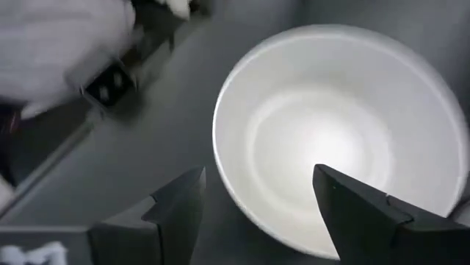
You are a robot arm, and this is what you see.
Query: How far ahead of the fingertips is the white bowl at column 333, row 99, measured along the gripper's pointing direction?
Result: Roughly 119 millimeters
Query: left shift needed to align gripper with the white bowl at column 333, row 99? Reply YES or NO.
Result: NO
